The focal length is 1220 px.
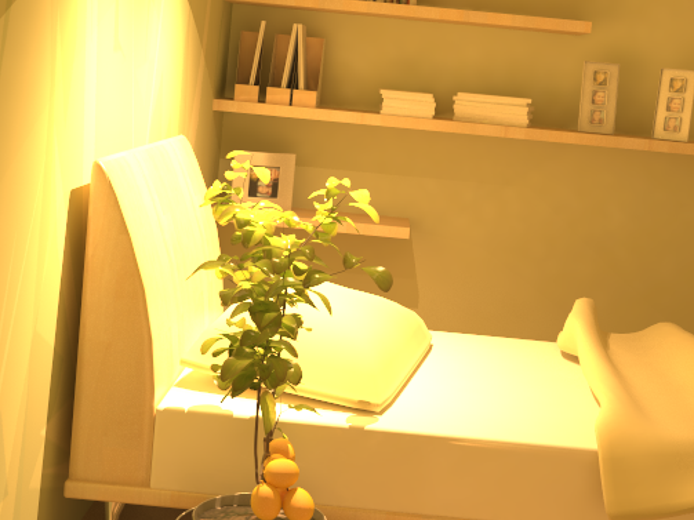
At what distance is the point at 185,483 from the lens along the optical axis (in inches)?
104

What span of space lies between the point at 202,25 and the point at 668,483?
2.22m

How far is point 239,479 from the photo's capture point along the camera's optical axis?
8.65 ft

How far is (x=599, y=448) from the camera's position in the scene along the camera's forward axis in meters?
2.57

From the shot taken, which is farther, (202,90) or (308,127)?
(308,127)

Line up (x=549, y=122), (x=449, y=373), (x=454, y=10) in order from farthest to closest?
1. (x=549, y=122)
2. (x=454, y=10)
3. (x=449, y=373)

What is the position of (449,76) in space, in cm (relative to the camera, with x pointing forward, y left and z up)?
(465, -39, 70)

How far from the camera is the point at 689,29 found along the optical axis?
15.0 ft

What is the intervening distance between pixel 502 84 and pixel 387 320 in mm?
1819

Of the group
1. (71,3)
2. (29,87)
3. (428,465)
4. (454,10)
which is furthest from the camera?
(454,10)

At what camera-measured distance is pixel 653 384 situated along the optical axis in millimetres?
3048

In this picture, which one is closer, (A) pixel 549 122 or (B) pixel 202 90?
(B) pixel 202 90

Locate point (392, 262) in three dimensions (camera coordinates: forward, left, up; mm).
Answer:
(4767, -178, -9)

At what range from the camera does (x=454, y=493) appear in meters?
2.62

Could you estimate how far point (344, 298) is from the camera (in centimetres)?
312

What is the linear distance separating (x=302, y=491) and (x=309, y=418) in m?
0.33

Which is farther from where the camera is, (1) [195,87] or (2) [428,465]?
(1) [195,87]

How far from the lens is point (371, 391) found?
2.71 meters

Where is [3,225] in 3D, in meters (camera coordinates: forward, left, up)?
(2.13, 0.59, 0.06)

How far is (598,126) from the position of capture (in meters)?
4.48

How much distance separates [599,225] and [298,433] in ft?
7.90

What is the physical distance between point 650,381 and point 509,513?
66 centimetres

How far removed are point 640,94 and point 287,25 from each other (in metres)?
1.38
